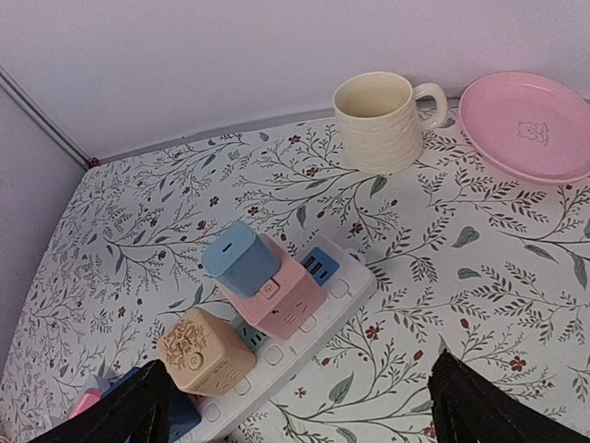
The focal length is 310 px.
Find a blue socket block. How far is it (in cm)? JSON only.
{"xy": [238, 260], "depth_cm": 20.2}
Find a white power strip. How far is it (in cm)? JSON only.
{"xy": [353, 283], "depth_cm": 27.0}
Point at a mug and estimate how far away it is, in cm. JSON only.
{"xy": [378, 138], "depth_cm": 31.1}
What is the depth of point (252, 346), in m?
0.27
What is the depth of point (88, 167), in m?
0.74
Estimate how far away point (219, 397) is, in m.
0.25
